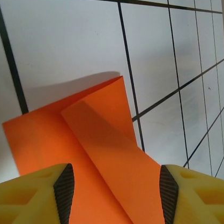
**how far forward along the gripper's pointing direction is the paper at x=99, y=149 relative to the finger tips
No need to be exact.**
41 millimeters.

**If you want to line up with the paper at x=99, y=149, is it a left or a right move?**
Left.

